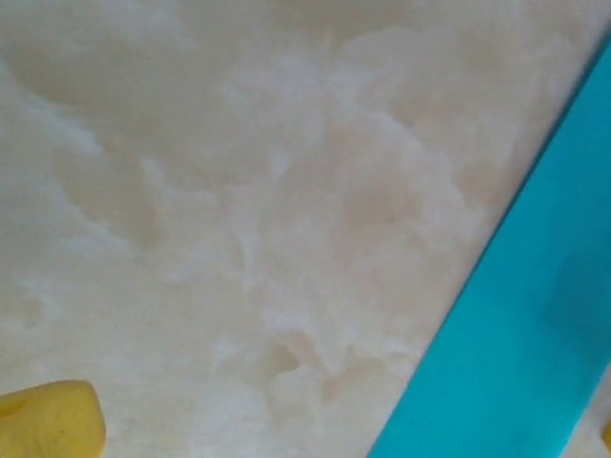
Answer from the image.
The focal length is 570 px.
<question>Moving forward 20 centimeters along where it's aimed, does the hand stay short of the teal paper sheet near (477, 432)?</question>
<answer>No</answer>
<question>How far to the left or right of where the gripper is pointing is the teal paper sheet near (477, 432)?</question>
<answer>0.037 meters to the right</answer>
